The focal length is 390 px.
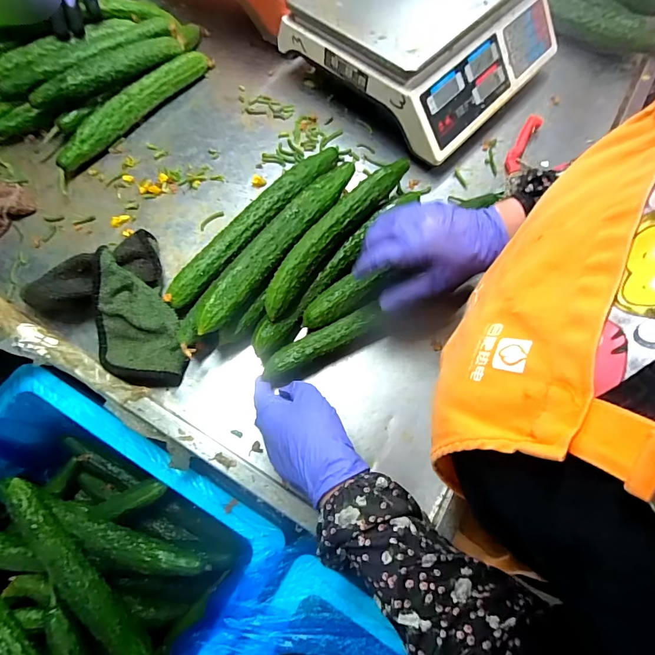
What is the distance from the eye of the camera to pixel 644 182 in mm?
184

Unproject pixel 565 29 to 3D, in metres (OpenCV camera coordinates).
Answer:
(0.399, -0.501, 0.650)

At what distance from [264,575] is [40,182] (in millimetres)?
586

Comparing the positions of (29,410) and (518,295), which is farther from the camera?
(29,410)

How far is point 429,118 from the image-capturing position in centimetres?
51.4

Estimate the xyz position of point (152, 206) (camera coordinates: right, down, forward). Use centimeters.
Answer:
(-24.0, -16.6, 53.0)

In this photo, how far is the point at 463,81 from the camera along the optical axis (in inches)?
20.87

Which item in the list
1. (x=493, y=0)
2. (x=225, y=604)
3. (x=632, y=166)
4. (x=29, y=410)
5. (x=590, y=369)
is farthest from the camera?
(x=493, y=0)

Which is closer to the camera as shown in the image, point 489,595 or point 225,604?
point 489,595

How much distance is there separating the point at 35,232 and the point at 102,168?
0.127 m

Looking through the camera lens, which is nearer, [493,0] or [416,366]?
[416,366]

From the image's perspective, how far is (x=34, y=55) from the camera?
1.783ft

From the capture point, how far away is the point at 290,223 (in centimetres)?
44.8

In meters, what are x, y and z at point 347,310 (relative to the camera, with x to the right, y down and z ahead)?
(0.024, -0.020, 0.457)

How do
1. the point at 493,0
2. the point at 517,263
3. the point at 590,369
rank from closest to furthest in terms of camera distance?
the point at 590,369 < the point at 517,263 < the point at 493,0

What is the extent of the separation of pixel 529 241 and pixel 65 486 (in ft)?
2.120

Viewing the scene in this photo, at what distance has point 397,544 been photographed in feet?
0.921

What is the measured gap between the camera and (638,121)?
0.705 feet

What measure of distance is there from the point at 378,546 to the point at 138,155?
1.918ft

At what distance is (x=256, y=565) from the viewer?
0.422 m

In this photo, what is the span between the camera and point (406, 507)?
0.309m

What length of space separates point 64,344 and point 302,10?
0.528 meters

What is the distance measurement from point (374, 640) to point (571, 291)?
15.90 inches
